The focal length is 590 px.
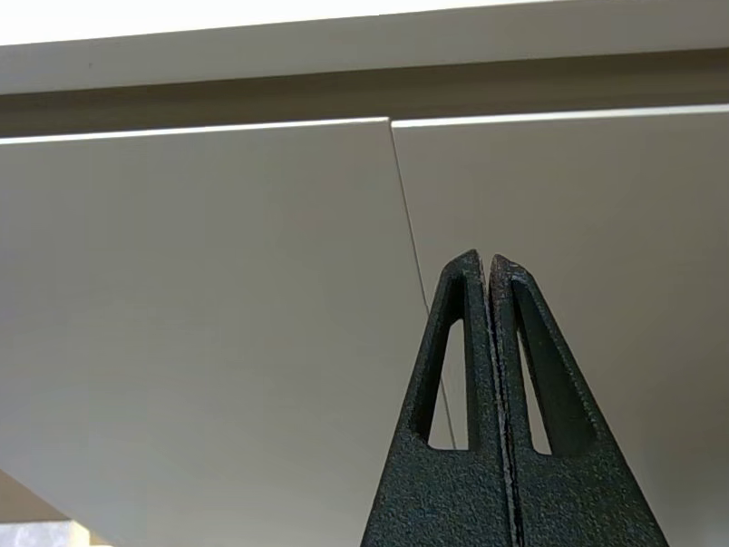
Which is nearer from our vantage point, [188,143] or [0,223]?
[188,143]

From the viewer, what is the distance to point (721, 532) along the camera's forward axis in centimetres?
52.2

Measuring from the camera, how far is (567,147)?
276mm

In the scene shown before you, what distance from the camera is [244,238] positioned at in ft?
1.18

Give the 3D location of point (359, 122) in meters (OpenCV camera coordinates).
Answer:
(-0.001, -0.073, 0.291)

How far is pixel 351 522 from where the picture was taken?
2.129 feet

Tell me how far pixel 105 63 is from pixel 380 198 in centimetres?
14.4

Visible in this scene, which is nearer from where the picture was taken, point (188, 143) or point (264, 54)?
point (264, 54)

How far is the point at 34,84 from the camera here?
0.31m

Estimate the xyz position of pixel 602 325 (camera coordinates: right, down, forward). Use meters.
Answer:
(0.150, 0.033, 0.354)

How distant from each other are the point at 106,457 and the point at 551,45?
57.4 cm

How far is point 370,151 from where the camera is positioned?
0.30 metres

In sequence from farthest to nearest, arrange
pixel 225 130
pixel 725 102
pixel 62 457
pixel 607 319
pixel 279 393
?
pixel 62 457 > pixel 279 393 > pixel 607 319 > pixel 225 130 > pixel 725 102

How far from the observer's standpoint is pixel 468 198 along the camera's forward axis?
0.31 meters

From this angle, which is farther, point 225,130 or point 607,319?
point 607,319

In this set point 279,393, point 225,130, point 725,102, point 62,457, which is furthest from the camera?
point 62,457

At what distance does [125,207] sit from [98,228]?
0.03 meters

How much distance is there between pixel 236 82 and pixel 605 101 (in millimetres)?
176

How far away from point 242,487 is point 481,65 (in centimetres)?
50.7

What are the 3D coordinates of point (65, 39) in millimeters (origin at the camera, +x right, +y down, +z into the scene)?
(-136, -108, 292)

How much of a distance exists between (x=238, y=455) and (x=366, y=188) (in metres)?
0.35

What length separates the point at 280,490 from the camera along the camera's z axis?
61.1 cm

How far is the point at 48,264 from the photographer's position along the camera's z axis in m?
0.41
